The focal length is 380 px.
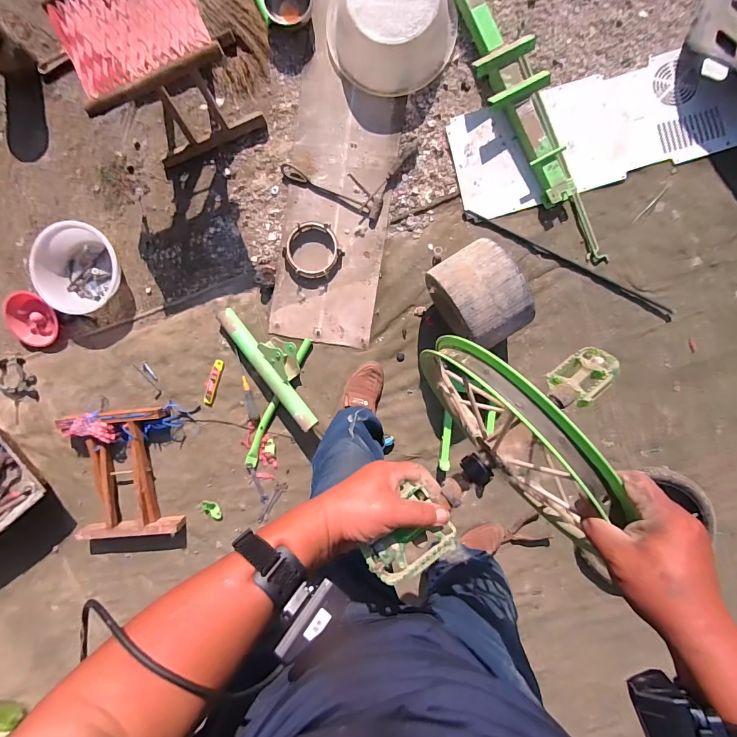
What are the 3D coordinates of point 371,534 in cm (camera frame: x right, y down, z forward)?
(0.3, 15.5, 35.5)

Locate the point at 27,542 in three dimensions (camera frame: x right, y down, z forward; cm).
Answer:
(-107.4, 54.7, 119.6)

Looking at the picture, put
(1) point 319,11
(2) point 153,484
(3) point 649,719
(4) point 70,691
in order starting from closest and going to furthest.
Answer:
(4) point 70,691, (3) point 649,719, (1) point 319,11, (2) point 153,484

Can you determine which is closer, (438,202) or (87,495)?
(438,202)

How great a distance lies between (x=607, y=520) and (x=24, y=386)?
4.894 feet

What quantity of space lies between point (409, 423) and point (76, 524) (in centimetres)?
111.4

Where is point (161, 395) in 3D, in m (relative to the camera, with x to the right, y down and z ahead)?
(-0.630, 0.081, 1.157)

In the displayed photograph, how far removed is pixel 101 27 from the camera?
2.504ft

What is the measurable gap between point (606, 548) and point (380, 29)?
1.145 m

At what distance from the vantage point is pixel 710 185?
1006 mm

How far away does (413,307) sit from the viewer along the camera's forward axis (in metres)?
1.097

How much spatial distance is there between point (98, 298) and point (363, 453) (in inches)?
37.28

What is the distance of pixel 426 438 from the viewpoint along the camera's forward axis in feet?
3.612

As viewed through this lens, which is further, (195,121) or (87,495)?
(87,495)

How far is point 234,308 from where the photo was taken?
1111mm

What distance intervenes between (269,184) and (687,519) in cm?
113.6

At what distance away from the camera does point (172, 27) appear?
0.767m

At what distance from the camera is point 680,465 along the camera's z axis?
3.623 ft

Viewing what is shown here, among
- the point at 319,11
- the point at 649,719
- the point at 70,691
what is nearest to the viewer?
the point at 70,691

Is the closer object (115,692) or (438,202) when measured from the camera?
(115,692)

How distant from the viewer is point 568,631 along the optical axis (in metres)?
1.127

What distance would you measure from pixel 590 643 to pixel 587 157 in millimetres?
1376

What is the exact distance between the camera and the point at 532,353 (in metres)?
1.072
